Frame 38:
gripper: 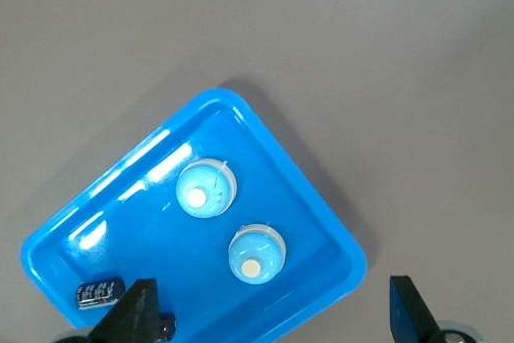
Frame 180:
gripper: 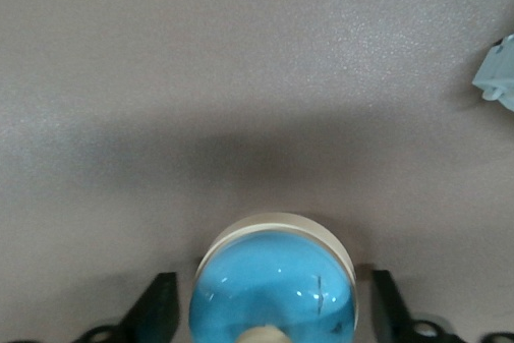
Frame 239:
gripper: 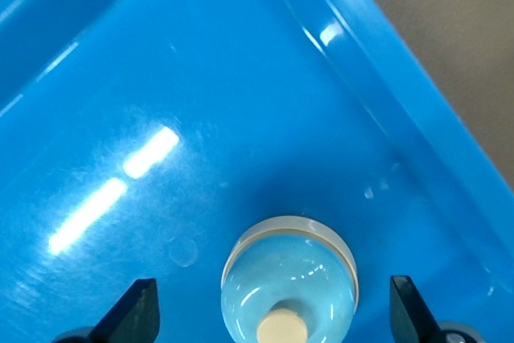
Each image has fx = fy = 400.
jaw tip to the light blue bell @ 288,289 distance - 0.9 cm
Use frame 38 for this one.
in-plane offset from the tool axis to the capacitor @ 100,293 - left by 21.1 cm and down by 14.3 cm
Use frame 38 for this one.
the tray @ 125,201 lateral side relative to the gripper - left
